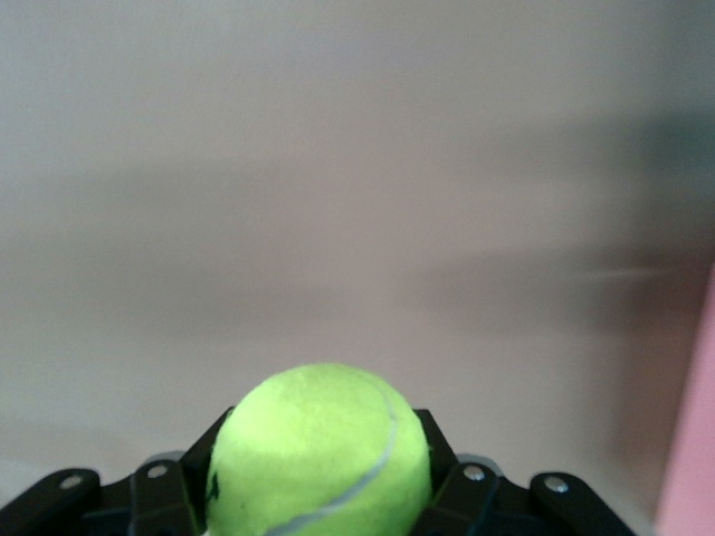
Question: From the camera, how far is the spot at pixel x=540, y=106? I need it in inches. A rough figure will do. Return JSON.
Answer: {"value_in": 10}

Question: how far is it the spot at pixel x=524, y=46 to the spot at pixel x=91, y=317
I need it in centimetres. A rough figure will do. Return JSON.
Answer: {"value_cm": 41}

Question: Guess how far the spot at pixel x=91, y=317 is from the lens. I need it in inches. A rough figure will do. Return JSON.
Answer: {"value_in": 16}

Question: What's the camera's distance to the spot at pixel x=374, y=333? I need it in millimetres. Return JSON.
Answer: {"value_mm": 348}

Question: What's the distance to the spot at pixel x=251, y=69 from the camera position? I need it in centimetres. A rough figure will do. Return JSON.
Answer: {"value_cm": 27}

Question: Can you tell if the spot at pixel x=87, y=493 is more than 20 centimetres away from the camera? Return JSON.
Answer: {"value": false}

